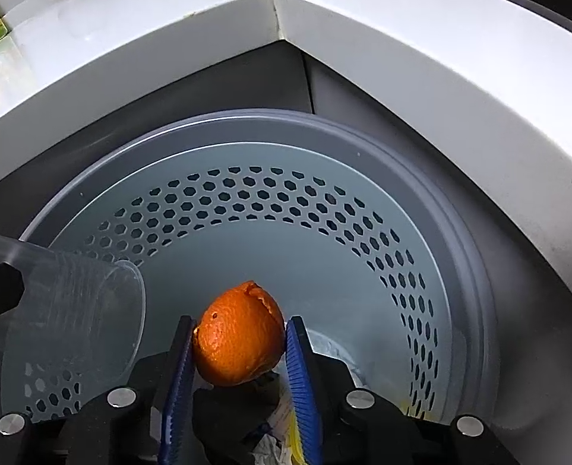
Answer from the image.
Operator: By what amount is point (170,36) deeper than point (477,295)?
Robot: 5.8 cm
Operator: By what amount is point (211,78) deeper than point (483,170)?
Robot: 10.8 cm
Operator: dist point (536,272) to point (307,361)?
Robot: 9.1 cm
Operator: How much distance separates the camera from point (536,272)?
Robot: 11.1 cm
Operator: Compute the norm of the vector from point (477,295) to point (211,78).
Robot: 19.5 cm
Operator: How far into the scene is point (307,361), counting from the camera?
Robot: 9.6 cm
Operator: What's the camera depth reading for point (227,341)?
Robot: 10.3 cm
